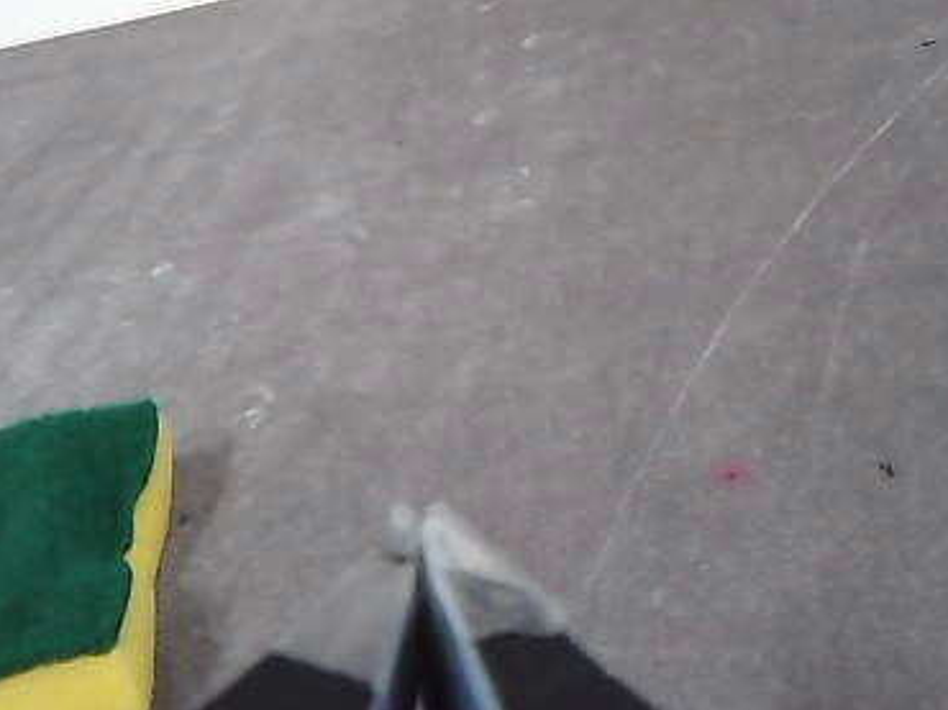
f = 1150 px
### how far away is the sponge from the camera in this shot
About 264 millimeters.

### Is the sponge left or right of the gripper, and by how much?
Left: 89 millimeters.

